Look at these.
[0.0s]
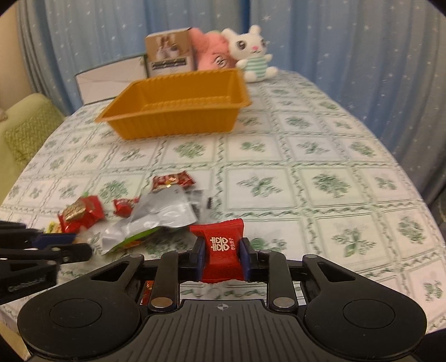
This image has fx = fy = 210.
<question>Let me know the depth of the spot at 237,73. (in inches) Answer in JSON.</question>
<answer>{"result_in": 16}</answer>
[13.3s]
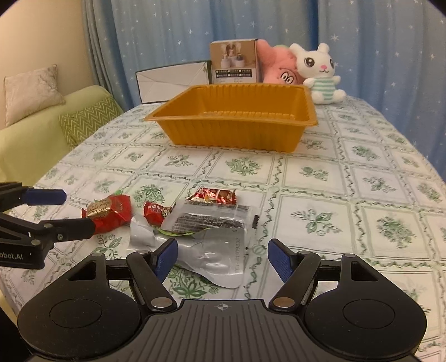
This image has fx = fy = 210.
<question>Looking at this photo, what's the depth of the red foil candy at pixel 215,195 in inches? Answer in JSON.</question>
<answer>{"result_in": 9}</answer>
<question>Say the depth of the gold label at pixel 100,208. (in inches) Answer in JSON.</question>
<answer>{"result_in": 8}</answer>
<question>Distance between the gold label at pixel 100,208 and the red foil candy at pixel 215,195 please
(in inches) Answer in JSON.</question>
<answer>{"result_in": 5}</answer>
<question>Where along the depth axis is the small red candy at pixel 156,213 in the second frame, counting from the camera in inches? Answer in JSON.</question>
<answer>{"result_in": 8}</answer>
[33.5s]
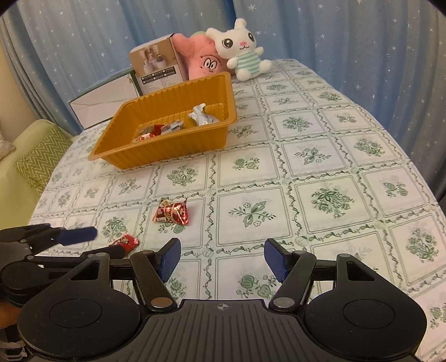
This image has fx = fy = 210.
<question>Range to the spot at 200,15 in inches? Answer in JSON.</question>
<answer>{"result_in": 21}</answer>
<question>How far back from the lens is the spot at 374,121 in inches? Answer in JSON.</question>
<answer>{"result_in": 12}</answer>
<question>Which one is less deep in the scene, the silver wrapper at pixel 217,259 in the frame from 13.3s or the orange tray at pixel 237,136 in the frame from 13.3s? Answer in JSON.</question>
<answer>{"result": "silver wrapper"}</answer>
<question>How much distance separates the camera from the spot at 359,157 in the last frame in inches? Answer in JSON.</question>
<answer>{"result_in": 10}</answer>
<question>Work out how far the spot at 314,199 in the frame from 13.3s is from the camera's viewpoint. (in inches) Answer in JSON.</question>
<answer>{"result_in": 9}</answer>
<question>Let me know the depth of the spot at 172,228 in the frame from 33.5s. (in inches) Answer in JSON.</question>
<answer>{"result_in": 10}</answer>
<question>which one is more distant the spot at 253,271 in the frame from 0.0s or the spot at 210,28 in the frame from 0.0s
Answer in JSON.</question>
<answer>{"result": "spot at 210,28 in the frame from 0.0s"}</answer>
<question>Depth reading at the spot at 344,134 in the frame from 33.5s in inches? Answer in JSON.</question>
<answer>{"result_in": 12}</answer>
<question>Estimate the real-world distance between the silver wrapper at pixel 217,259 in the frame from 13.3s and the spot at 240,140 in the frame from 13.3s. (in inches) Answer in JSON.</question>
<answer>{"result_in": 8}</answer>
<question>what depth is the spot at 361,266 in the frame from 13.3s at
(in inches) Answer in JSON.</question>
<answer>{"result_in": 3}</answer>
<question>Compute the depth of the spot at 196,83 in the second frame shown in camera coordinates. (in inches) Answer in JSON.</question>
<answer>{"result_in": 22}</answer>
